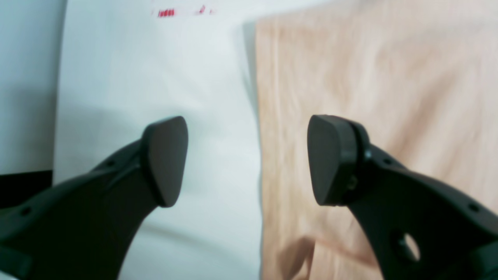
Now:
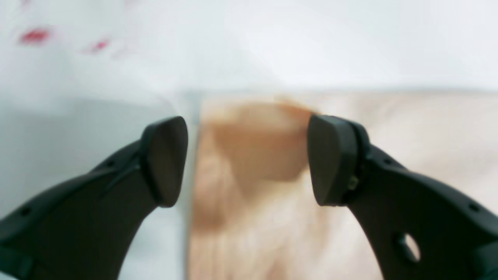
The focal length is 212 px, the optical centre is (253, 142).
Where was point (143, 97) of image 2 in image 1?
[221, 39]
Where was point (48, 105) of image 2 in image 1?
[172, 56]
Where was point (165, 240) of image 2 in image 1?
[239, 121]
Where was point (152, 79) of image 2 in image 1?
[225, 28]
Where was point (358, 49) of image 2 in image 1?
out of view
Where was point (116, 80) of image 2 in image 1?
[205, 33]
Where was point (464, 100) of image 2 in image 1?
out of view
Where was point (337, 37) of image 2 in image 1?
out of view
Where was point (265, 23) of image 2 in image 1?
out of view
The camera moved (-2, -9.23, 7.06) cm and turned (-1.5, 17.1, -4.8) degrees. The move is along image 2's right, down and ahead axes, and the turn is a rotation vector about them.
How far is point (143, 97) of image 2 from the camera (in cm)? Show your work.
In image 1: (221, 39)
Lens distortion: small
Without the rotation = (221, 39) rotated by (1.5, -17.1, 4.8) degrees = (161, 17)
Shift in y = 17 − 97 = -80 px
Pixels from centre = 17 − 142 = -125 px
Depth = (focal length × move down − pixels from centre × move ahead) ÷ shift = (212 × (-9.23) − (-125) × 7.06) ÷ (-80) = (-1956.76 − (-882.5)) ÷ (-80) = -1074.26 ÷ (-80) = 13.4 cm
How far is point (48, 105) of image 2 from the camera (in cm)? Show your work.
In image 1: (172, 56)
Lens distortion: small
Without the rotation = (172, 56) rotated by (1.5, -17.1, 4.8) degrees = (96, 22)
Shift in y = 22 − 105 = -83 px
Pixels from centre = 22 − 142 = -120 px
Depth = (focal length × move down − pixels from centre × move ahead) ÷ shift = (212 × (-9.23) − (-120) × 7.06) ÷ (-83) = (-1956.76 − (-847.2)) ÷ (-83) = -1109.56 ÷ (-83) = 13.4 cm
